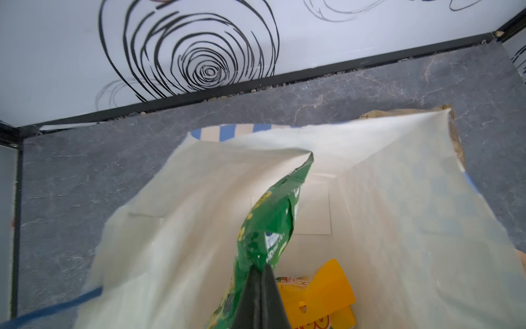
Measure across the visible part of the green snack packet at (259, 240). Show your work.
Physical size: about 2.4 cm
Edges: (239, 230), (282, 252)
Apparent size = sqrt((282 - 239)^2 + (252 - 230)^2) = 48 px
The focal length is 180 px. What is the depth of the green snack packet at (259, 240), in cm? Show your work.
Distance = focal length * physical size / apparent size = 180 * 2.4 / 48 = 9.0 cm
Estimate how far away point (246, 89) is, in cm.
42.3
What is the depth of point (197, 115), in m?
0.386
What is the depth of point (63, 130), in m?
0.373
